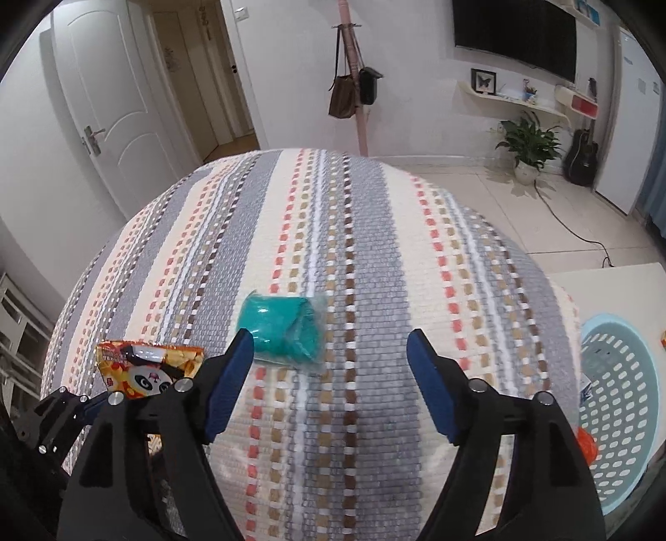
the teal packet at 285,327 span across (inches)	2.1
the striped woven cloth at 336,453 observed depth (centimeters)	11.3
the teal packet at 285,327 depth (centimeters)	13.8
